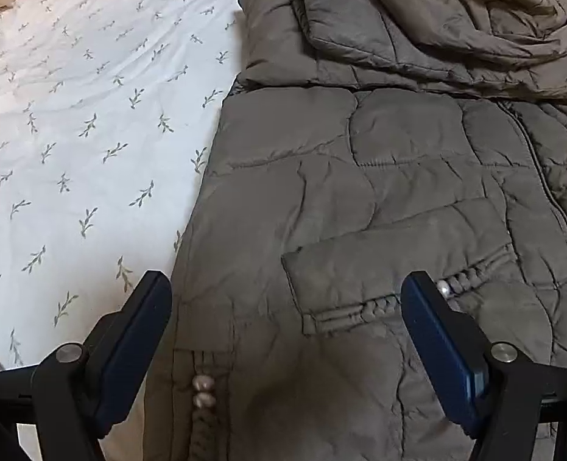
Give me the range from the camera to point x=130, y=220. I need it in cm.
approx. 25.7 centimetres
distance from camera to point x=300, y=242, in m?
approx. 0.220 metres
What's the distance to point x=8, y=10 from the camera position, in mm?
approx. 442 millimetres
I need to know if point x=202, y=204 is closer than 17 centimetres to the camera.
no
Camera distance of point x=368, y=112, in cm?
approx. 26.9 centimetres
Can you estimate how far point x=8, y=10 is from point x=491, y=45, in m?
approx. 0.731 metres
